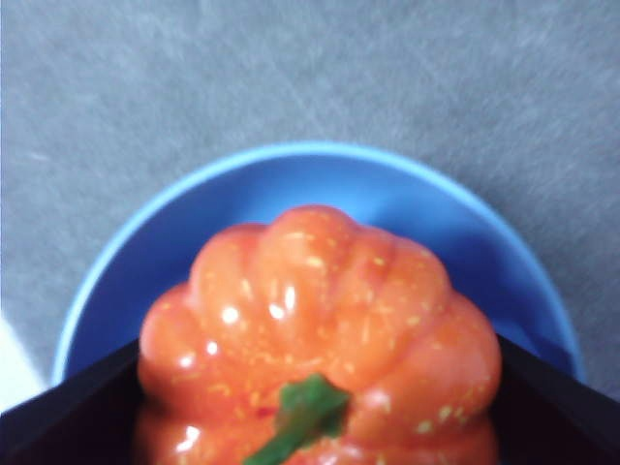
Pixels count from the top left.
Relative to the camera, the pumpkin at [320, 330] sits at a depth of 77 millimeters.
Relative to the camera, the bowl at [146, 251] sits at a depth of 128 millimeters.
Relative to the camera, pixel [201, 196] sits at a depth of 128 millimeters.
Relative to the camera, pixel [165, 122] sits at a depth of 185 millimeters.
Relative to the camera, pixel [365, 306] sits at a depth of 79 millimeters.
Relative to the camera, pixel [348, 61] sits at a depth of 184 millimeters.
